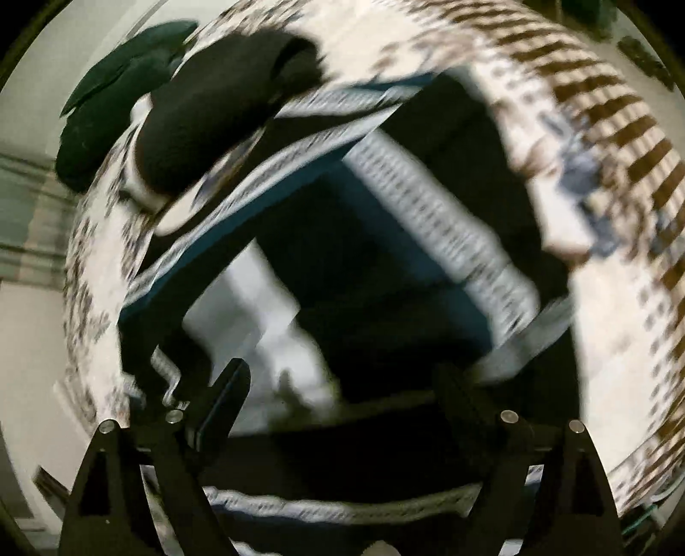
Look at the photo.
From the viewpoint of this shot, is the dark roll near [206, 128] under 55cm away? Yep
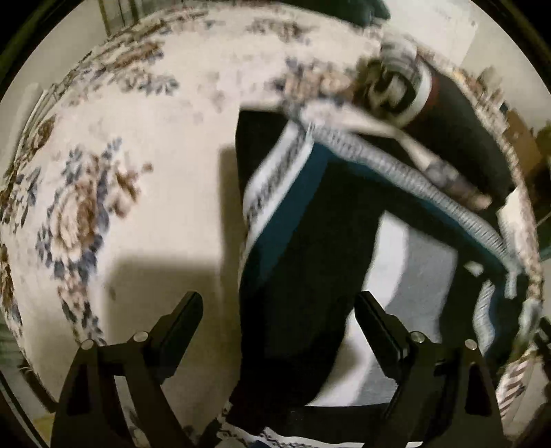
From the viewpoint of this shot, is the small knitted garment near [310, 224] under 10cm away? Nope
